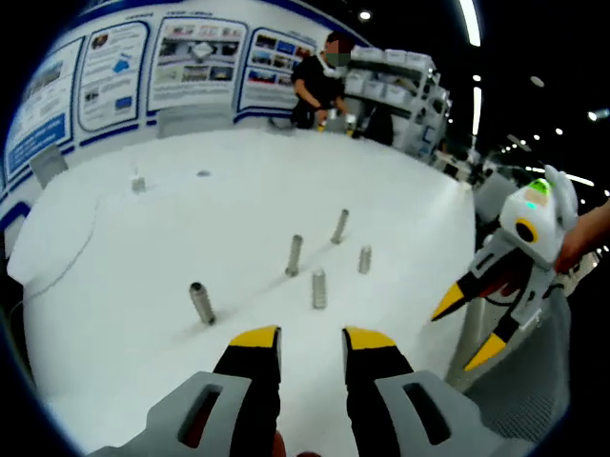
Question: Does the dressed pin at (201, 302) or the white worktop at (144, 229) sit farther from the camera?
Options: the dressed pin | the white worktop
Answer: the white worktop

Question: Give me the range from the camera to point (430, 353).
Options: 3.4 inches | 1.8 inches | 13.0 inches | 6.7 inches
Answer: 6.7 inches

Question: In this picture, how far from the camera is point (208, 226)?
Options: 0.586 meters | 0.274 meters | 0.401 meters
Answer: 0.274 meters

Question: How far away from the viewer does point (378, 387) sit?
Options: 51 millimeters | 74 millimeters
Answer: 51 millimeters

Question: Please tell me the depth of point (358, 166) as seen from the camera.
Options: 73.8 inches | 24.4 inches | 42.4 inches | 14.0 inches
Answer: 24.4 inches

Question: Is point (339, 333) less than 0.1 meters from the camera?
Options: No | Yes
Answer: No

